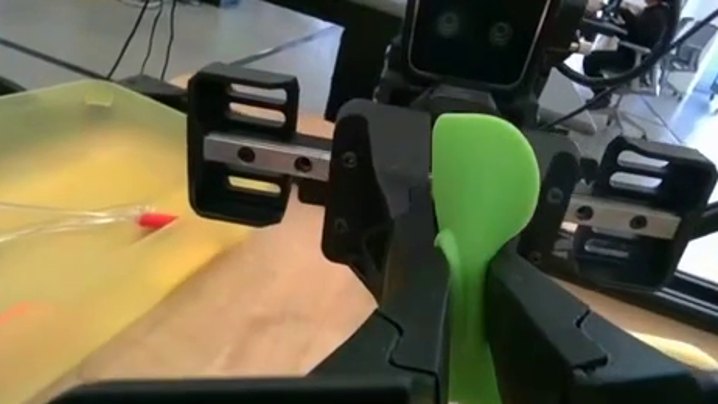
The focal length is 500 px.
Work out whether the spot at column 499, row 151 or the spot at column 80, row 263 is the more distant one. spot at column 80, row 263
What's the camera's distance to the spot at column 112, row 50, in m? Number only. 2.91
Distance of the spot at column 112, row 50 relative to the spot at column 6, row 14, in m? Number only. 0.65
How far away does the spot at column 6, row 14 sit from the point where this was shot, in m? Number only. 2.99
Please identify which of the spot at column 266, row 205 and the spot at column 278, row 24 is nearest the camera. spot at column 266, row 205
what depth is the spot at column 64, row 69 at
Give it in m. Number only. 2.59
